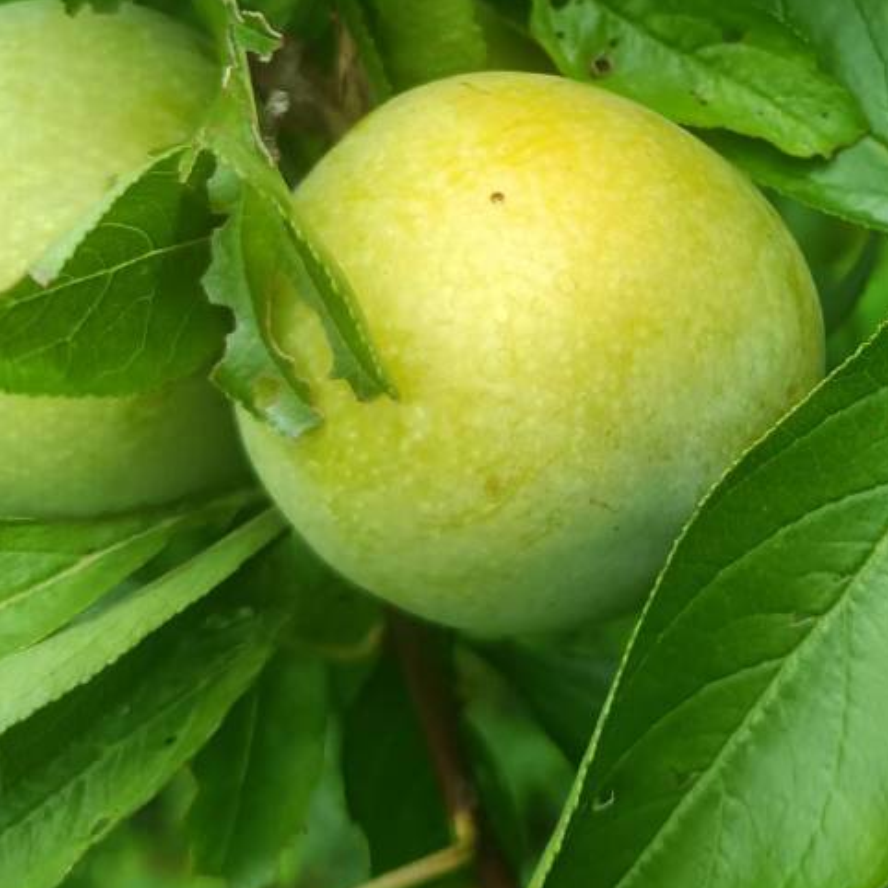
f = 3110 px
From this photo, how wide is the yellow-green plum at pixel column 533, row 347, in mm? about 48 millimetres
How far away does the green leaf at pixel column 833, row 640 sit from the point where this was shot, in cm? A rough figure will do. about 26 centimetres
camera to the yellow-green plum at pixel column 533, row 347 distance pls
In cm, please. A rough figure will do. about 26 centimetres
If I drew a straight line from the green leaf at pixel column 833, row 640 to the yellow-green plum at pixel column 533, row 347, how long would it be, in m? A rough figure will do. about 0.04 metres
